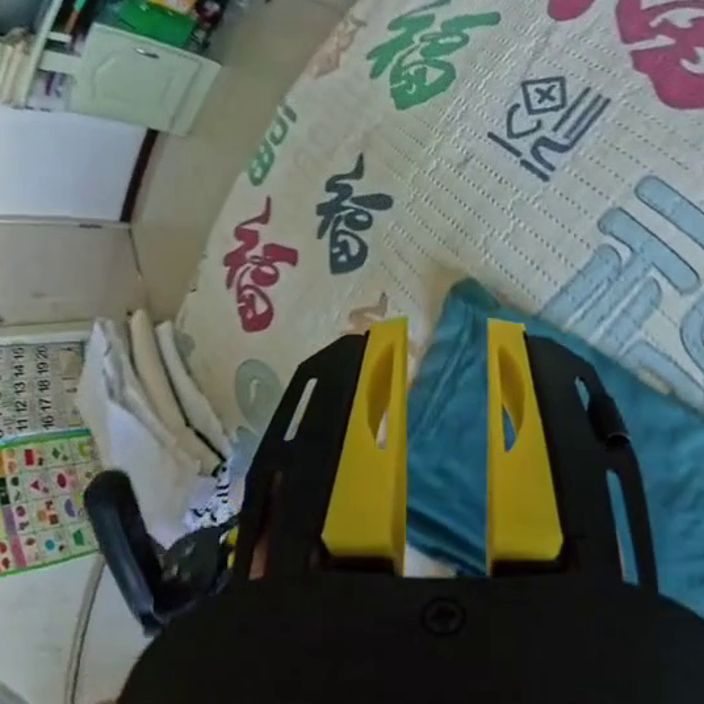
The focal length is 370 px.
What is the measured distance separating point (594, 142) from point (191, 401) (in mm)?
424

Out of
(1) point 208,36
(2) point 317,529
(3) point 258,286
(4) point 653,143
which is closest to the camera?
(2) point 317,529

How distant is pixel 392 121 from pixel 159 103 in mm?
1771

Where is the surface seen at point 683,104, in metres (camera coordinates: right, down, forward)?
(0.165, -0.133, 0.111)

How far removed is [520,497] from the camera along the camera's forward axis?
62mm

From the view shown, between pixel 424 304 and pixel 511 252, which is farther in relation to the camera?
pixel 424 304

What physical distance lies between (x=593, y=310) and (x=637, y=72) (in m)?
0.145

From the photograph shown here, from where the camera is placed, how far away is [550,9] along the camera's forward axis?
15.1 cm

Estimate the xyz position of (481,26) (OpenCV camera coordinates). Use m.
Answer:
(0.075, -0.229, 0.186)

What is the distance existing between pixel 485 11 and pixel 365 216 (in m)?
0.180

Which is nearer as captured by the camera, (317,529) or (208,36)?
(317,529)

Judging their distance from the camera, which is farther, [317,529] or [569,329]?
[569,329]

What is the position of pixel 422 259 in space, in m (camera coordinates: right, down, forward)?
(0.044, -0.060, 0.233)

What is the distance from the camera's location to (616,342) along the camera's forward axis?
155 millimetres

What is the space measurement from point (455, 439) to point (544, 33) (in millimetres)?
274

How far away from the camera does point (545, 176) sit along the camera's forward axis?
0.172m

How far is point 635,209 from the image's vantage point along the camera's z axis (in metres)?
0.141

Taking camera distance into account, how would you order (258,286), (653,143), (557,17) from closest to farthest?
(653,143) → (557,17) → (258,286)

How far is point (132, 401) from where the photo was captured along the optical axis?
38.3cm

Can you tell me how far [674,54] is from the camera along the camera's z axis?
0.107 metres

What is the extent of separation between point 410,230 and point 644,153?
0.153 m

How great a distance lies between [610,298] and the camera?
0.511ft

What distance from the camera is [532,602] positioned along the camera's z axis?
0.141 feet
